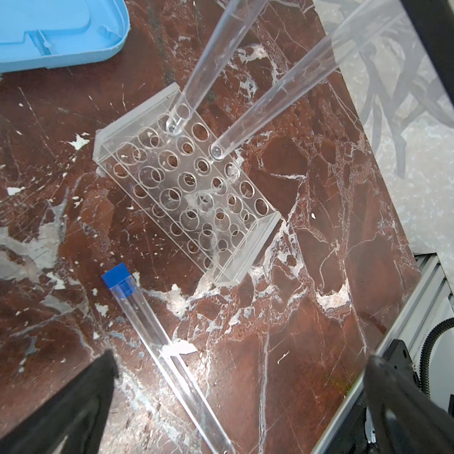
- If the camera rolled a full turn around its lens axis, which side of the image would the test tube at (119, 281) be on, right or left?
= left
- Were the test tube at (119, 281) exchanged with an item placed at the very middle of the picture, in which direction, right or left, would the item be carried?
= left
